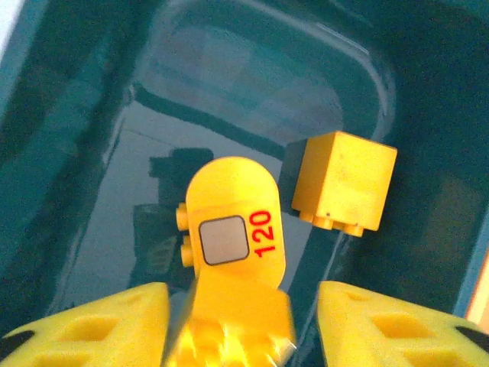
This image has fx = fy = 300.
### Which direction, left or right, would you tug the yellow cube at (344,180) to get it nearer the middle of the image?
left

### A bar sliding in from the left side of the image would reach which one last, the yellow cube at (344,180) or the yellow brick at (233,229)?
the yellow cube

